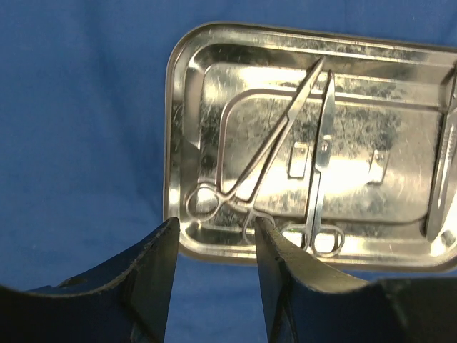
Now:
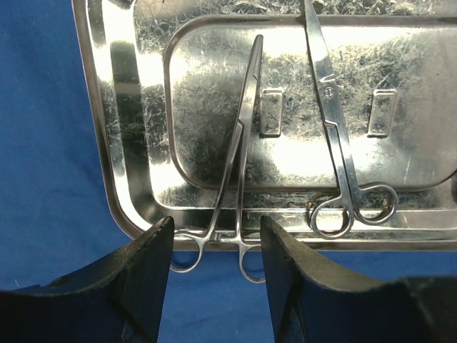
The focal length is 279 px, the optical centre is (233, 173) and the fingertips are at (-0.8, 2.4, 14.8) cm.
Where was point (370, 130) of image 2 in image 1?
[370, 178]
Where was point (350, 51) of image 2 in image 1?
[359, 121]
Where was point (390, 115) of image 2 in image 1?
[384, 169]
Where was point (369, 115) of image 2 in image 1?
[369, 167]
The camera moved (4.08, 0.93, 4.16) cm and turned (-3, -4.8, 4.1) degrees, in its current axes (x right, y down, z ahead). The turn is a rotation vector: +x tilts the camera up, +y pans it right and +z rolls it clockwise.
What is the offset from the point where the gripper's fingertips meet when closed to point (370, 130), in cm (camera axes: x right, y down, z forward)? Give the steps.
Same point in image 1: (370, 178)
Lens distortion: small
Without the rotation = (370, 178) rotated by (3, 4.8, -4.1) degrees = (400, 152)
Disparity in x = 400 − 370 = 30 px
Pixels from centre = 400 − 233 = 167 px
Depth = (focal length × move right − pixels from centre × move ahead) ÷ disparity = (279 × 4.08 − 167 × 4.16) ÷ 30 = (1138.32 − 694.72) ÷ 30 = 443.6 ÷ 30 = 14.8 cm
Right of the camera = (x − centre x) × depth ÷ focal length = (370 − 233) × 14.8 ÷ 279 = 7.3 cm
Down from the camera = (y − centre y) × depth ÷ focal length = (130 − 173) × 14.8 ÷ 279 = -2.3 cm
From the fingertips = (right, down, depth) − fingertips = (7.3, -2.3, 14.8) − (-0.8, 2.4, 14.8) = (8.1, -4.7, 0.0) cm
Would closing now pinch that exact spot? no
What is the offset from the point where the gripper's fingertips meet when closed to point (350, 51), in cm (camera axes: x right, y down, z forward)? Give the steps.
Same point in image 1: (359, 121)
Lens distortion: small
Without the rotation = (359, 121) rotated by (3, 4.8, -4.1) degrees = (385, 93)
Disparity in y = 93 − 51 = 42 px
Pixels from centre = 93 − 173 = -80 px
Depth = (focal length × move down − pixels from centre × move ahead) ÷ disparity = (279 × 0.93 − (-80) × 4.16) ÷ 42 = (259.47 − (-332.8)) ÷ 42 = 592.27 ÷ 42 = 14.1 cm
Right of the camera ≈ 6.0 cm
Down from the camera ≈ -6.3 cm
From the fingertips = (right, down, depth) − fingertips = (6.0, -6.3, 14.1) − (-0.8, 2.4, 14.8) = (6.8, -8.7, -0.7) cm
Would closing now pinch that exact spot? no
